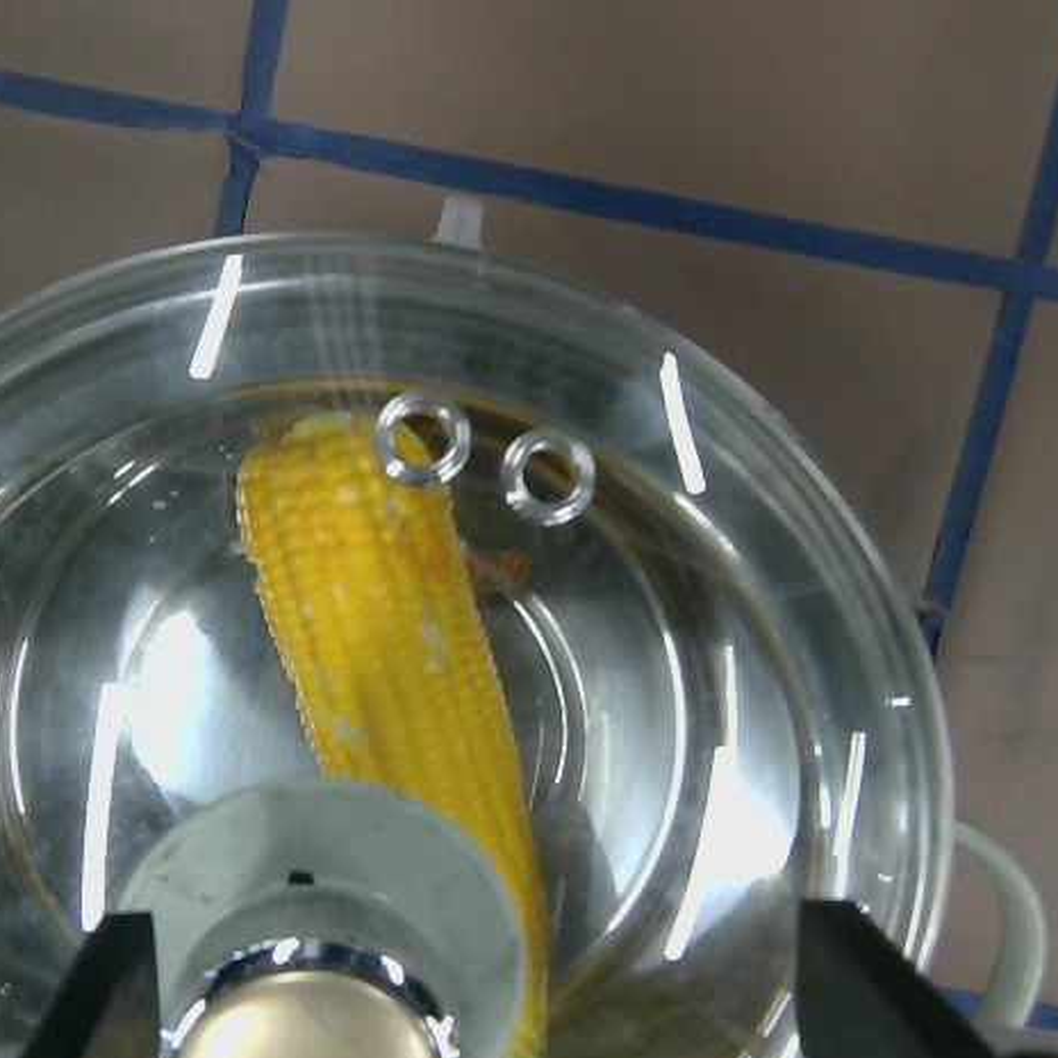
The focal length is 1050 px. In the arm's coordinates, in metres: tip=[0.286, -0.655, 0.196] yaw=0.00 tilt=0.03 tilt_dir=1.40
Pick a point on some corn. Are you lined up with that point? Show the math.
Corn: pixel (365, 585)
Spot straight below the gripper: (464, 892)
Offset right in the picture ≈ -0.017 m
Offset up in the picture ≈ 0.044 m
Picture right, in the arm's axes = (cos(yaw), sin(yaw)) = (cos(0.00), sin(0.00)) = (1.000, 0.000)
Picture up, in the arm's axes = (-sin(yaw), cos(yaw)) = (0.000, 1.000)
Move = offset right * picture right + offset up * picture up = -0.017 * (1.000, 0.000) + 0.044 * (0.000, 1.000) = (-0.017, 0.044) m
New position = tip + move = (0.286, -0.655) + (-0.017, 0.044) = (0.269, -0.611) m
Distance to move = sqrt((-0.017)^2 + 0.044^2) = 0.047 m
Lined up (within 0.02 m)? 0.047 >= 0.02, so no
